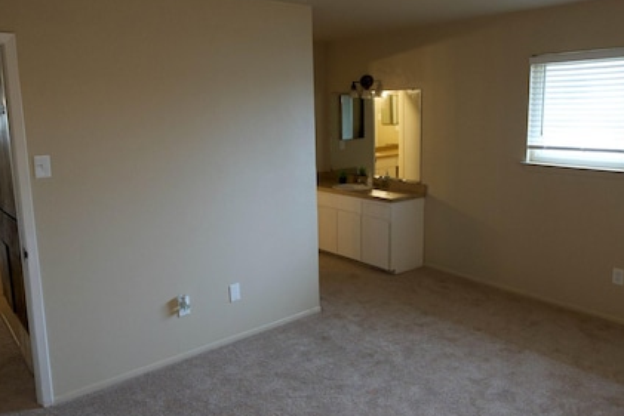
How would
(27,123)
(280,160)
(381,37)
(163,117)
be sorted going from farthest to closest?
(381,37)
(280,160)
(163,117)
(27,123)

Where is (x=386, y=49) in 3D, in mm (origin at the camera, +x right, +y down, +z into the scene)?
(781, -1679, 5266)

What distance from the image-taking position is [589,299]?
4.07m

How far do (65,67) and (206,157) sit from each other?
3.32ft

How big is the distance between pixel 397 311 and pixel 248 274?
1305 mm

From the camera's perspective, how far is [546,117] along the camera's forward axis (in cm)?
417

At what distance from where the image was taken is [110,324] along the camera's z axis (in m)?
3.14

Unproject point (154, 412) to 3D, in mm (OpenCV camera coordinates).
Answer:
(-884, 1145, 2885)

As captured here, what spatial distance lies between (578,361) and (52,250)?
131 inches

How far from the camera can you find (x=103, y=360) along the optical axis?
3.14m

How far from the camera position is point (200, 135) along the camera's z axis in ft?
10.9

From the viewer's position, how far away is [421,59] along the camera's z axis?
195 inches

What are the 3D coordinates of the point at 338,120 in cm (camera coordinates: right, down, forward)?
(32, -106, 604)

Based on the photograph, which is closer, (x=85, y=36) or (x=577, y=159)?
(x=85, y=36)

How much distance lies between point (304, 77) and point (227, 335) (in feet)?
6.55

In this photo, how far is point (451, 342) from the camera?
3.63 m

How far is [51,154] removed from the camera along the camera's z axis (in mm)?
2774

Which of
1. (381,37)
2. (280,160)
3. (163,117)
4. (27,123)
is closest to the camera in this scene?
(27,123)

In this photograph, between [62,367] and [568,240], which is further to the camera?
[568,240]

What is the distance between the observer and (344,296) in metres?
4.53

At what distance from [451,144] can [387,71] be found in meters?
1.09

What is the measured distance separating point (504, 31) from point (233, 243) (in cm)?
289

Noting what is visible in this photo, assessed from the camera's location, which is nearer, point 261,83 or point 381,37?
point 261,83
